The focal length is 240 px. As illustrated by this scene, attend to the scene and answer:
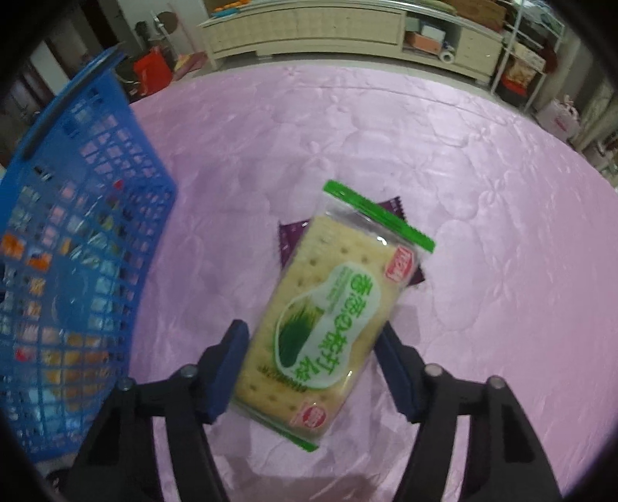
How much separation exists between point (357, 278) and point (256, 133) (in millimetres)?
150

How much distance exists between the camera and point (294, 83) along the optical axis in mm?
198

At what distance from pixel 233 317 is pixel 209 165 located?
12.3cm

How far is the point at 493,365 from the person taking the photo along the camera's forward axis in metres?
0.104

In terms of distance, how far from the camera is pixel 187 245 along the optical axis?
14.6cm

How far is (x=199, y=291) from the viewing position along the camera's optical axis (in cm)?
13.5

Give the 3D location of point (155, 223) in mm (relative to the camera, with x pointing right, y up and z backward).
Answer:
(-106, 27, -136)

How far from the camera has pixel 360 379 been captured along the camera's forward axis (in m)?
0.112

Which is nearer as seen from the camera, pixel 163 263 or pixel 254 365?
pixel 254 365

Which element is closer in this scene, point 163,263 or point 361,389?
point 361,389

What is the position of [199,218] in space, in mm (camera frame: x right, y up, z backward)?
(-78, 31, -152)

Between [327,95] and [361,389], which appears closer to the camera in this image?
[361,389]

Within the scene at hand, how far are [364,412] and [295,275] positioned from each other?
0.271 feet

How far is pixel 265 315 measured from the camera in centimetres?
11.2

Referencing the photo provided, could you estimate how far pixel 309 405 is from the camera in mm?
94

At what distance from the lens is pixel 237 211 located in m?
0.151

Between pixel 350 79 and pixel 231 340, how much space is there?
26.1 centimetres

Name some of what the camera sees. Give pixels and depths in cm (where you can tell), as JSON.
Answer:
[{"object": "green-and-clear cracker pack", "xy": [328, 313]}, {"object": "purple packet", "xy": [292, 239]}, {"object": "basket", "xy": [66, 232]}, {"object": "pink tablecloth", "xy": [483, 193], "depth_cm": 14.1}]
